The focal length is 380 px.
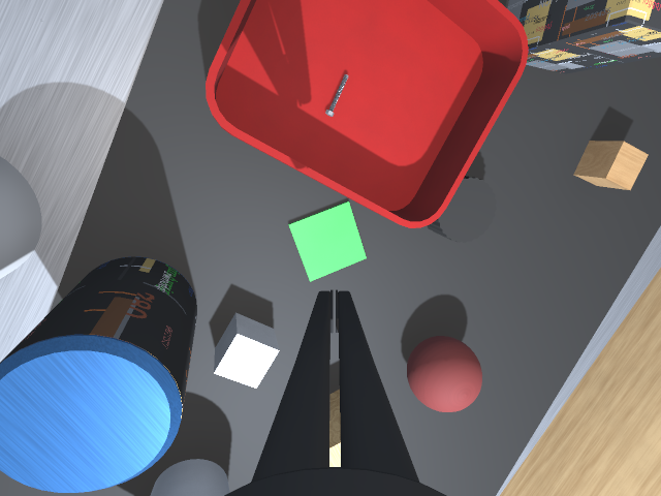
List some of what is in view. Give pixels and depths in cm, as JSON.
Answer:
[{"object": "can", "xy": [99, 379], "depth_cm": 14.7}, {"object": "box", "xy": [589, 32], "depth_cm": 20.1}, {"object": "bolt", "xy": [337, 96], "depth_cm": 24.2}, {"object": "tray", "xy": [386, 101], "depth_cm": 25.4}, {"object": "tile", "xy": [327, 241], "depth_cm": 27.1}, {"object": "ball", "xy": [444, 374], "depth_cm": 27.2}]

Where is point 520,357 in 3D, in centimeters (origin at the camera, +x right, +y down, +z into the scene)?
(17.6, 10.1, 35.5)

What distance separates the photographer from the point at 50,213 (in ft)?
0.743

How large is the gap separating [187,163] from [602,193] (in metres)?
0.335

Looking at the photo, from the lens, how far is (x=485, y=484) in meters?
0.392

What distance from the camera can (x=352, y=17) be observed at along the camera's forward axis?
0.235 metres

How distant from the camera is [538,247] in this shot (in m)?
0.325

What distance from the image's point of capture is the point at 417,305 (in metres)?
0.309

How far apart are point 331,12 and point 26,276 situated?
24.5 centimetres

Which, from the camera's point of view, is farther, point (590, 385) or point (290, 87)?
point (590, 385)

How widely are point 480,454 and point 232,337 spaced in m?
0.288

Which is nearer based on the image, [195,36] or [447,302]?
[195,36]

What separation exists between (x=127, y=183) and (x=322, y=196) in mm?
122

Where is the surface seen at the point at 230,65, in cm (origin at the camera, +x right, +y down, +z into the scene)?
(-5.9, -10.7, 22.5)

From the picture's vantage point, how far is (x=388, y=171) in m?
0.268

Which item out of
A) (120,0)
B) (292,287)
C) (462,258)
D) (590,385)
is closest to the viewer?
(120,0)

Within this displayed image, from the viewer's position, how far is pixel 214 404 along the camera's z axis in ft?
0.939

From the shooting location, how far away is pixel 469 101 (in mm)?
266
